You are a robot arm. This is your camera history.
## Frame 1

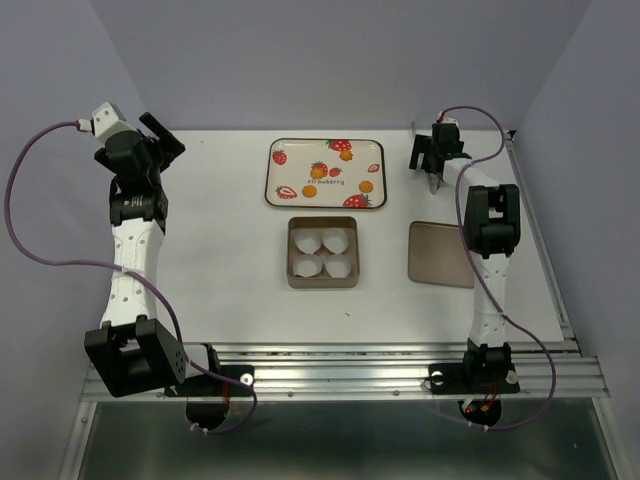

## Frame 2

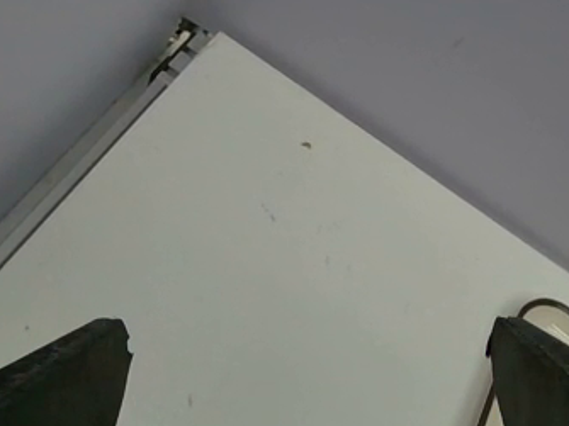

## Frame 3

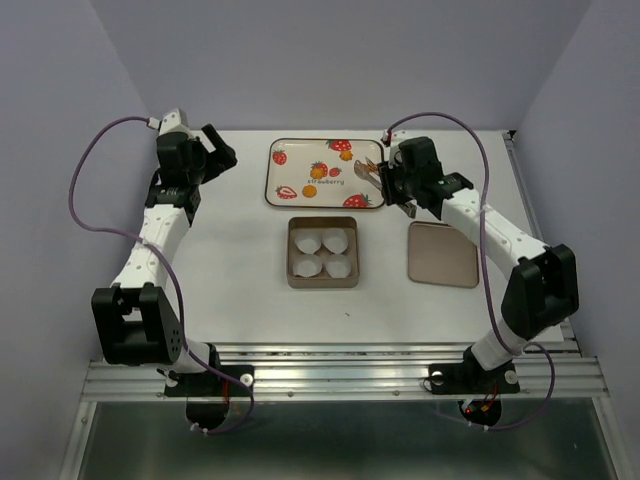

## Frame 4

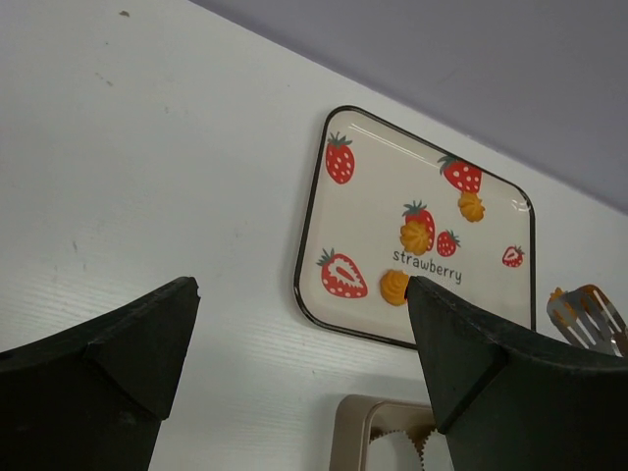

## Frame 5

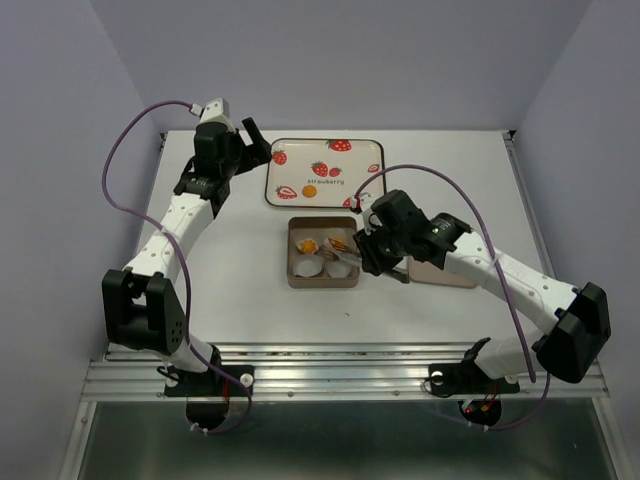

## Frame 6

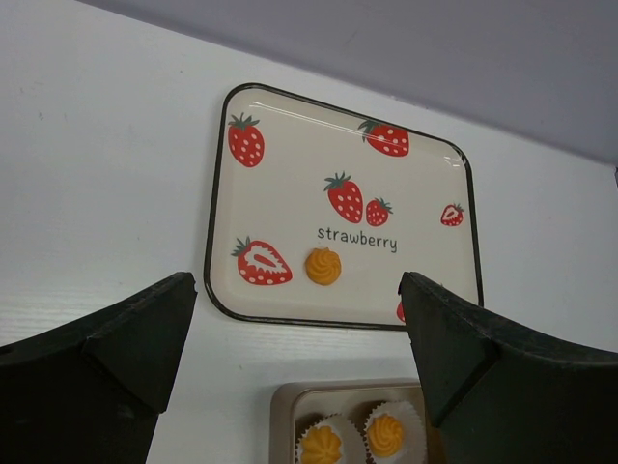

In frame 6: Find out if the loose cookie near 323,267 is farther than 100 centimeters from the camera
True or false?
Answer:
False
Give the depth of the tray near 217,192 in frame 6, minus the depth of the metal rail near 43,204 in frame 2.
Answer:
-10.3 centimeters
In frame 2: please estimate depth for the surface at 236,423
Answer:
44.0 centimeters
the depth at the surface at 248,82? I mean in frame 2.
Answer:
58.4 centimeters
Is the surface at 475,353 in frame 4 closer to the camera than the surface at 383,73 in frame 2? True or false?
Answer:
True
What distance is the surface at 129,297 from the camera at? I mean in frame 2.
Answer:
45.9 centimeters
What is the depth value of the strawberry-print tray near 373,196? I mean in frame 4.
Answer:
45.9 centimeters
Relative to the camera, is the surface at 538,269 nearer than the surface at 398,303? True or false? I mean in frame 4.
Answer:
False
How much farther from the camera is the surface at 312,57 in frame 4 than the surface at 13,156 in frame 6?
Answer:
13.7 centimeters
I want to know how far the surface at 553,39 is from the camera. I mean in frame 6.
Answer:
43.7 centimeters
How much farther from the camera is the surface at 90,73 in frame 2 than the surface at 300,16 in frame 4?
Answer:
8.1 centimeters
